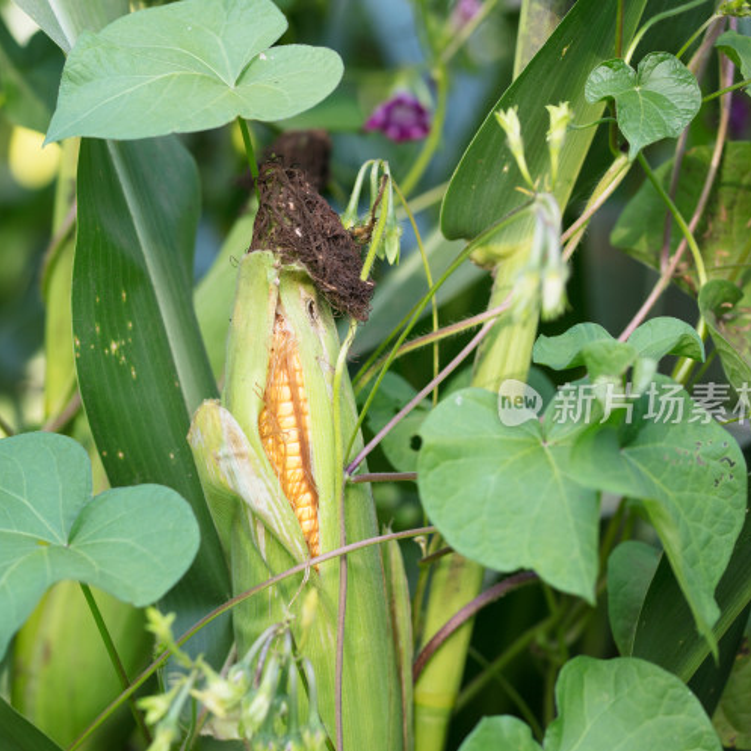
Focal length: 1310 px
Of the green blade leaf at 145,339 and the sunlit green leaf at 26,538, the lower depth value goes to the sunlit green leaf.
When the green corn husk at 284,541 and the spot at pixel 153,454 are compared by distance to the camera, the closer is the green corn husk at 284,541.
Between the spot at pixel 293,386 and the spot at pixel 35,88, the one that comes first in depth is the spot at pixel 293,386.
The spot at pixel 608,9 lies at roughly 467mm from the camera.
